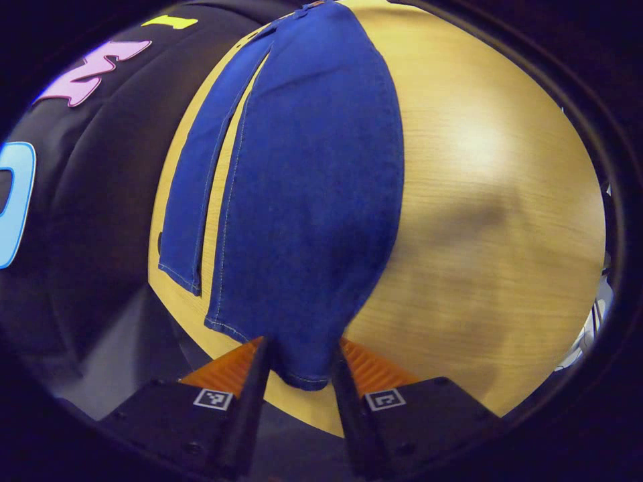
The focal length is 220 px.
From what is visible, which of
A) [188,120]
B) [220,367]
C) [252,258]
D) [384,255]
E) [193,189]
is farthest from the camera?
[188,120]

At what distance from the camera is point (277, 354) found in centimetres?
16.0

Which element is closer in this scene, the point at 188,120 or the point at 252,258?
the point at 252,258

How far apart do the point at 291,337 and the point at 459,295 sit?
0.420 feet

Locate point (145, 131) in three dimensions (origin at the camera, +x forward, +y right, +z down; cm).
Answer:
(34.3, -44.4, -33.4)

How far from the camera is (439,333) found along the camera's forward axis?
0.109 metres

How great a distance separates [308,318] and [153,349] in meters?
0.505

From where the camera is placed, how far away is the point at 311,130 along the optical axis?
15.7cm

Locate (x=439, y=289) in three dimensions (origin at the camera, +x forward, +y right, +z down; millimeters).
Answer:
(113, 72, 32)

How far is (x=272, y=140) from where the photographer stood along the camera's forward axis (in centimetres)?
17.9

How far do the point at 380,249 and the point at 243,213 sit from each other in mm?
133

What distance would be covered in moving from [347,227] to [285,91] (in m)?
0.182

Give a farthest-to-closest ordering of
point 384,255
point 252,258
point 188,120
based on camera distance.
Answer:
1. point 188,120
2. point 252,258
3. point 384,255

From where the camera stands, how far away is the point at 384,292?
13.0 cm

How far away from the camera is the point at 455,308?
0.348 ft

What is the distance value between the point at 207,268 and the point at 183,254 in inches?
3.02

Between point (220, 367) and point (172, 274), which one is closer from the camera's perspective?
point (220, 367)

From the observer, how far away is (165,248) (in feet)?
1.051

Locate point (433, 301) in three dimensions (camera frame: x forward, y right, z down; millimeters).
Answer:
(114, 69, 41)

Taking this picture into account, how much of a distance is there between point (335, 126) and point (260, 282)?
0.162m

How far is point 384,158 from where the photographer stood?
0.130 meters

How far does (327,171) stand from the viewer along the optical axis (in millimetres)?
149

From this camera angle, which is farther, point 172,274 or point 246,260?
point 172,274
